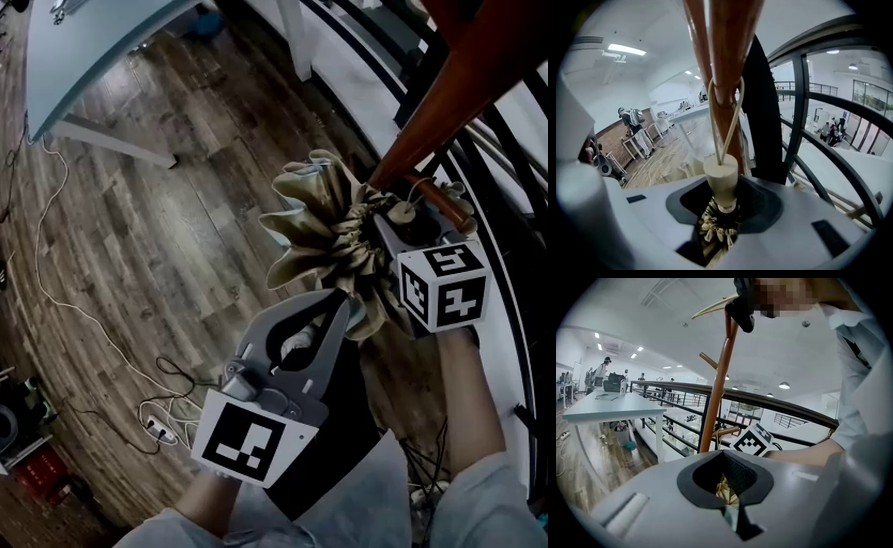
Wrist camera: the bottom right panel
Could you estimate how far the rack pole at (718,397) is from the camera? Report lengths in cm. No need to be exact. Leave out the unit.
21
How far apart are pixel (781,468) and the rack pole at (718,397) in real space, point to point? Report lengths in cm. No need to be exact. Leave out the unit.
20
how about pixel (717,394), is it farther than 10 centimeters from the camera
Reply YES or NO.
YES.
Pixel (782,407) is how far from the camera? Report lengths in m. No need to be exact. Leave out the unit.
0.41
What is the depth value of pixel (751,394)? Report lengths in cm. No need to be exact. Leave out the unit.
49
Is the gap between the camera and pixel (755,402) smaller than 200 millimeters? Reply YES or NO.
NO.
